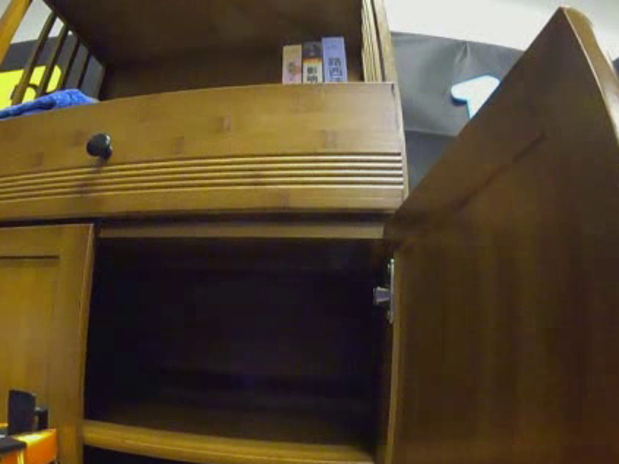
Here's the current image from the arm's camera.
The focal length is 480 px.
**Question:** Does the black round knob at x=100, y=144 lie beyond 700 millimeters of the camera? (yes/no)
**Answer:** No

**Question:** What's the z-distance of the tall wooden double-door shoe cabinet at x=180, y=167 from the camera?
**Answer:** 429 millimeters

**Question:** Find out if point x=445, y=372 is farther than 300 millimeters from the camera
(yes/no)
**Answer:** No

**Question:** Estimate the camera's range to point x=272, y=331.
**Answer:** 735 millimeters

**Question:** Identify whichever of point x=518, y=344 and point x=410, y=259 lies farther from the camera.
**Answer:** Point x=410, y=259

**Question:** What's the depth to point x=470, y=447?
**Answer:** 186 millimeters

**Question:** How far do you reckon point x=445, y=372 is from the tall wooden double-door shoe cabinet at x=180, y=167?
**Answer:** 315 millimeters

